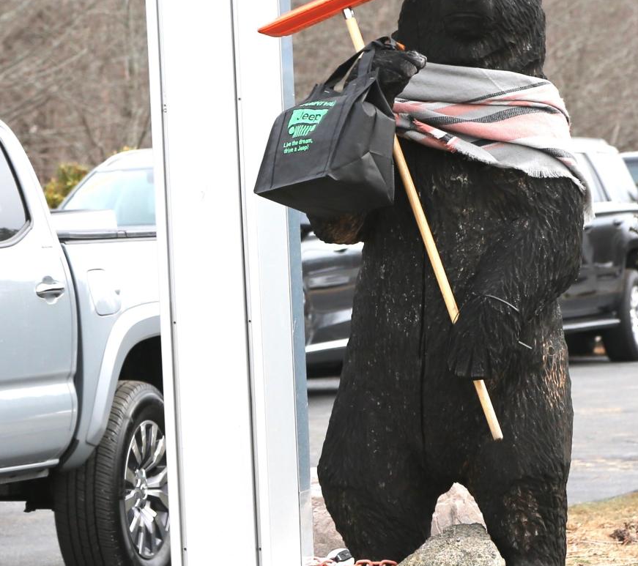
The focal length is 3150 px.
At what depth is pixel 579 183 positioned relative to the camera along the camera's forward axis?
9.08m

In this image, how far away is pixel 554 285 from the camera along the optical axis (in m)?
8.79

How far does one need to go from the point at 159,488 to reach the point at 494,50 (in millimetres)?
5646

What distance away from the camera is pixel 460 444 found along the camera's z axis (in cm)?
893

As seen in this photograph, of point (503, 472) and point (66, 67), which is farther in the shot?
point (66, 67)

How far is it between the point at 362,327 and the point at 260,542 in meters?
1.08

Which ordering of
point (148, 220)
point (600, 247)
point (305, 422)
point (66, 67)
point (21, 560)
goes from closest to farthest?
point (305, 422)
point (21, 560)
point (148, 220)
point (600, 247)
point (66, 67)

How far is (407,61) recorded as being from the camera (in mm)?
8599

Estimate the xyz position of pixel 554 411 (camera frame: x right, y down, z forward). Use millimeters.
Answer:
(671, 366, 8992)

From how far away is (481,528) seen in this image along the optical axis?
9.21m

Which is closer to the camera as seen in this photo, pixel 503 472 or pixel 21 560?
pixel 503 472

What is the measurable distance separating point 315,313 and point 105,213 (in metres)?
10.1

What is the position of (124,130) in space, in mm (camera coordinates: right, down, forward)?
(-2951, -2316, 47905)

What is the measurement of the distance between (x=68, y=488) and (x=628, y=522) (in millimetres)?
3240

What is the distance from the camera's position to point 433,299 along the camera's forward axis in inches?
351

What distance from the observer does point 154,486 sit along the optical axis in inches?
562

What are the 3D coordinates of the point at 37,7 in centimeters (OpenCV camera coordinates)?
(-378, -370, 4237)

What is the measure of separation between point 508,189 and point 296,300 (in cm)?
157

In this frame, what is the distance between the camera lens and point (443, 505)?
13377 millimetres

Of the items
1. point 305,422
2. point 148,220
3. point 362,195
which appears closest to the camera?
point 362,195

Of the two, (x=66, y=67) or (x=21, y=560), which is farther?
(x=66, y=67)

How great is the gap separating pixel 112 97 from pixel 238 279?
1537 inches

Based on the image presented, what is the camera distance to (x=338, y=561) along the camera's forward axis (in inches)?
432
